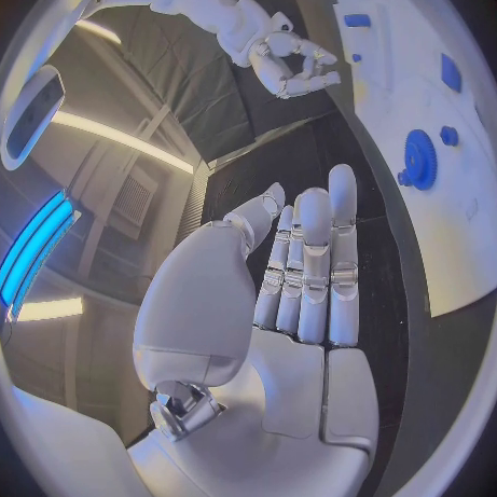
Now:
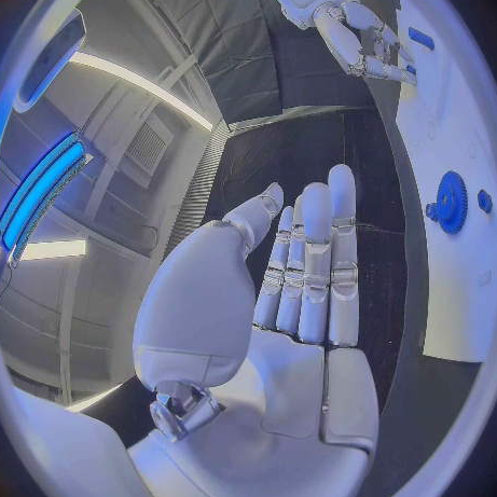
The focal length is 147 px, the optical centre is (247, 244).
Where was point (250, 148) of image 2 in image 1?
[231, 181]
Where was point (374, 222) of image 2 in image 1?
[359, 215]
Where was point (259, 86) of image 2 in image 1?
[230, 121]
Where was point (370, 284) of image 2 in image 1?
[367, 274]
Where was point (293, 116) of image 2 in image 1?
[266, 141]
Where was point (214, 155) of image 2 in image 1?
[198, 195]
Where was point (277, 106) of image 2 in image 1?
[250, 135]
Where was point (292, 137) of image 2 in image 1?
[268, 160]
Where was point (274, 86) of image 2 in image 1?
[244, 118]
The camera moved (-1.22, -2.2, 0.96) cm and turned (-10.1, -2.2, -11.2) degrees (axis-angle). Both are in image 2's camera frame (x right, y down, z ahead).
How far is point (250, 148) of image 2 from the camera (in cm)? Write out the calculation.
Match in image 1: (231, 181)
Lens distortion: too large to triangulate
Estimated depth ≈ 108.1 cm
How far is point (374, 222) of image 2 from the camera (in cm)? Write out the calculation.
Match in image 1: (359, 215)
Lens distortion: too large to triangulate
Estimated depth ≈ 56.3 cm
